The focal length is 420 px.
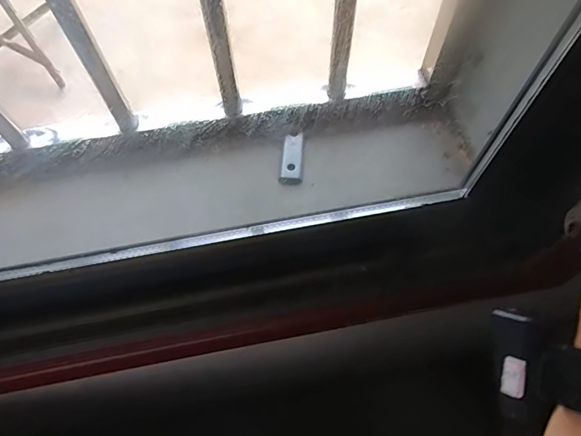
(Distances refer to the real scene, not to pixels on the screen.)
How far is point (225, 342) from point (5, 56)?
2.15 meters

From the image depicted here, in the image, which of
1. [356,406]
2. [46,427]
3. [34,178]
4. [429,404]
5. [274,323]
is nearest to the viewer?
[274,323]

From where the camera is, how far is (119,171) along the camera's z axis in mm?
474

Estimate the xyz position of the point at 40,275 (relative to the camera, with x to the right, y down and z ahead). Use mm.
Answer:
(-199, 46, 331)

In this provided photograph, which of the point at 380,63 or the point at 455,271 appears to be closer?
the point at 455,271

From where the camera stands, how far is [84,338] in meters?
0.37

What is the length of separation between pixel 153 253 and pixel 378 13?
2.02 metres

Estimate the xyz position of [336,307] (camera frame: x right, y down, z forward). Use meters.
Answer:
(0.044, 0.084, 0.391)

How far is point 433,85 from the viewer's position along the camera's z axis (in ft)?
1.58

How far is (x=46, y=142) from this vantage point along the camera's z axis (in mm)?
483

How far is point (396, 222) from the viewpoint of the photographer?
36.7 cm

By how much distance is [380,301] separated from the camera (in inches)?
15.60

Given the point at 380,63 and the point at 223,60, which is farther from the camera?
the point at 380,63

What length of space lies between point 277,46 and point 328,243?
2.16 metres

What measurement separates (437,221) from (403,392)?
2.856 ft

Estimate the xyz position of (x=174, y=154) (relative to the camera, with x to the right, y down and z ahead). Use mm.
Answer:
(-135, -74, 483)

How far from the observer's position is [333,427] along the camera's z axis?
3.747 ft

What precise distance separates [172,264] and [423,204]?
0.22m

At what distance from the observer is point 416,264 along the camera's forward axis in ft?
1.28

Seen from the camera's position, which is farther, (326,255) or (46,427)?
(46,427)

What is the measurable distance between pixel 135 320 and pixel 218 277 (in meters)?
0.08

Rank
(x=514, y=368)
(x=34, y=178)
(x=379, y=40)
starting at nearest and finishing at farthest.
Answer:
(x=514, y=368)
(x=34, y=178)
(x=379, y=40)

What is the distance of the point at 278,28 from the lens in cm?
233.4
